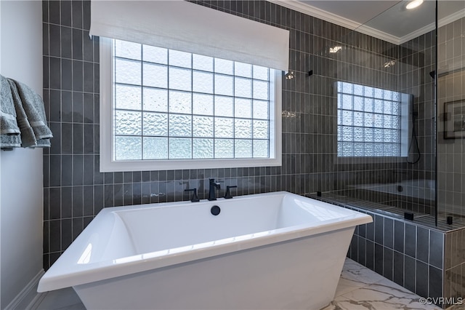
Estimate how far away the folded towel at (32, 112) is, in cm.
124.0
